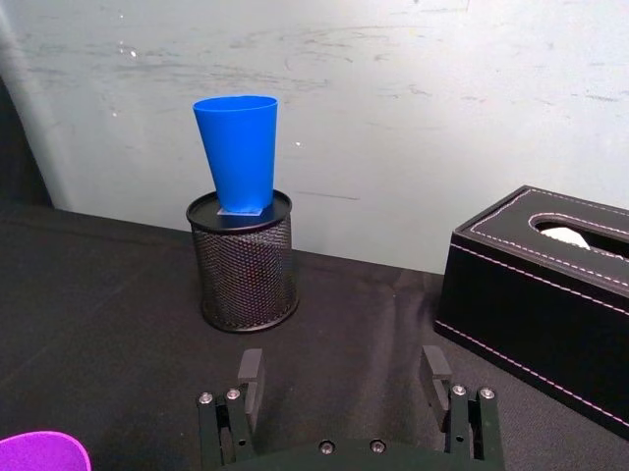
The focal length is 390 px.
Is the blue cup near (237, 149) out past 0.5 metres from the camera? Answer: no
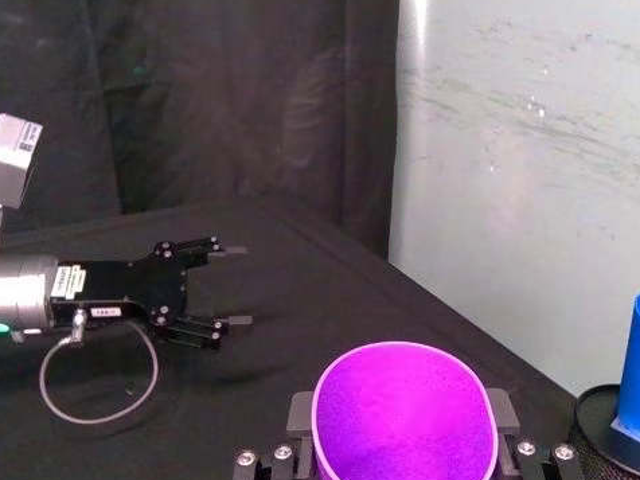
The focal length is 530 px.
Is point (508, 23) out past 1.7 metres from the camera? Answer: no
